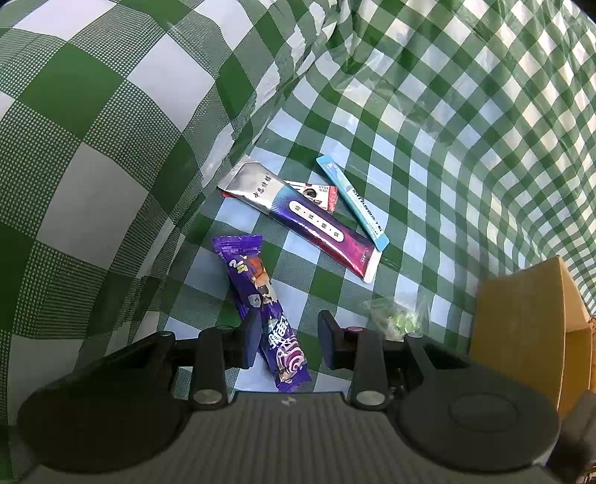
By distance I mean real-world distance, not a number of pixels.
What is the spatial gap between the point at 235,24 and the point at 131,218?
113mm

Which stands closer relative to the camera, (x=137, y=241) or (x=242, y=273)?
(x=137, y=241)

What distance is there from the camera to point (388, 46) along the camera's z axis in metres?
0.28

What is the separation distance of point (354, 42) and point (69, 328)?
0.40 metres

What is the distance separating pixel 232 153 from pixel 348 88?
245 millimetres

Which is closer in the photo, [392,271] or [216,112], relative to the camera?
[216,112]

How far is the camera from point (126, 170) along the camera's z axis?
7.7cm

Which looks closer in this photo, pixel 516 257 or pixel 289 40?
pixel 289 40

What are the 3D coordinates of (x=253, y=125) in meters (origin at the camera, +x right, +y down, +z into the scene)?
(-0.025, -0.085, 0.176)

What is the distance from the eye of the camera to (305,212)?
0.23m

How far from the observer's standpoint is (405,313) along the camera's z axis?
25.8cm

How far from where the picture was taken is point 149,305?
6.09 inches

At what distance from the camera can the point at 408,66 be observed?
0.29m

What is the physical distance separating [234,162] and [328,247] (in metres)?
0.11

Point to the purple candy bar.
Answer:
(263,308)

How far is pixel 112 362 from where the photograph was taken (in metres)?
0.07

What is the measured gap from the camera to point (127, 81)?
69 mm

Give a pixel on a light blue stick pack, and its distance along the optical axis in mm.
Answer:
(352, 201), 263 mm

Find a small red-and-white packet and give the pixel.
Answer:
(317, 196)

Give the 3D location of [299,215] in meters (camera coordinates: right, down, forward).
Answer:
(0.007, -0.028, 0.230)
